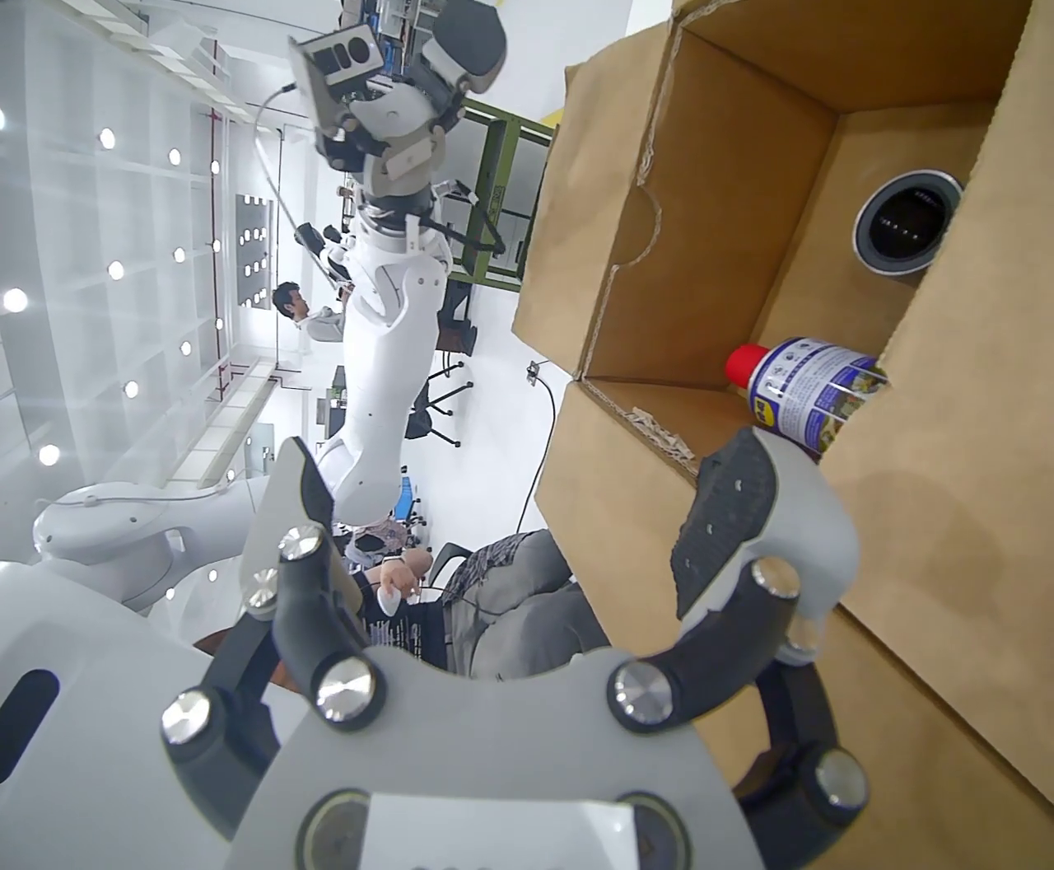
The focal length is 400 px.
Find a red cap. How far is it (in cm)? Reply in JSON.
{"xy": [741, 363], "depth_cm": 28.4}
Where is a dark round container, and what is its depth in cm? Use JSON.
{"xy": [898, 231], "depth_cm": 18.1}
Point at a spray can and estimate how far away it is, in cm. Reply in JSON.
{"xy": [803, 388], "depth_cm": 22.6}
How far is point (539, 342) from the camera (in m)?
0.351
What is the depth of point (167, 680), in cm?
26.9
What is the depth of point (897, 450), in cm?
11.3
